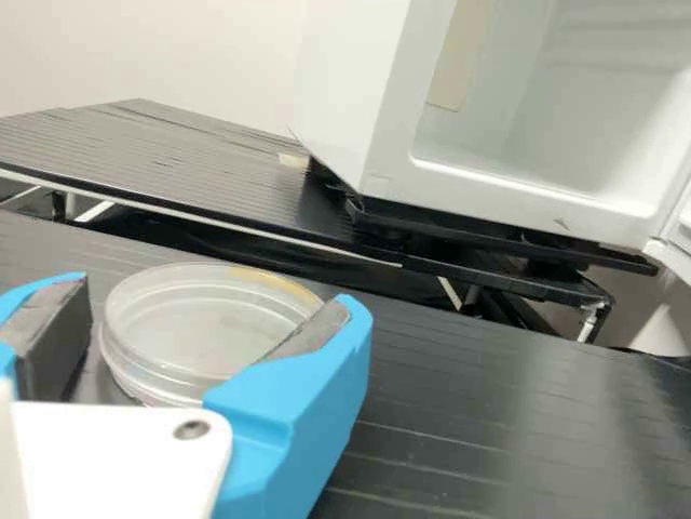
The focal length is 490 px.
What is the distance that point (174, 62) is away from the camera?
942 mm

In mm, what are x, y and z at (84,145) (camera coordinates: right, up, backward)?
(-239, 104, -449)

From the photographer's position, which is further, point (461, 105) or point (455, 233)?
point (461, 105)

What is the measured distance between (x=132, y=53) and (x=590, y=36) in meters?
0.792

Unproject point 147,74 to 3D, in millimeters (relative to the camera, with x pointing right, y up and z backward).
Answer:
(-382, 356, -945)

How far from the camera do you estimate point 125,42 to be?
0.923m

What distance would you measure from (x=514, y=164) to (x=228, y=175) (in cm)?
36.7

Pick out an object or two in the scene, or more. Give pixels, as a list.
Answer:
- petri dish [193, 331]
- bench [485, 406]

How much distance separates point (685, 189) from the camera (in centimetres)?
43.1

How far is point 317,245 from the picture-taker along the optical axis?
39.0cm

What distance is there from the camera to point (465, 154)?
631mm

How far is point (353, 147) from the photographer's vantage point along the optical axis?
0.386m

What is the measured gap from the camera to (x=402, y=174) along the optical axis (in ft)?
1.200

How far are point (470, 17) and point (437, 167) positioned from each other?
300 mm

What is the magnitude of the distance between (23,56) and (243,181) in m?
0.741

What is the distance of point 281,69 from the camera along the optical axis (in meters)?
0.959

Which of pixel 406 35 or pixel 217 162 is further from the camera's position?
pixel 217 162
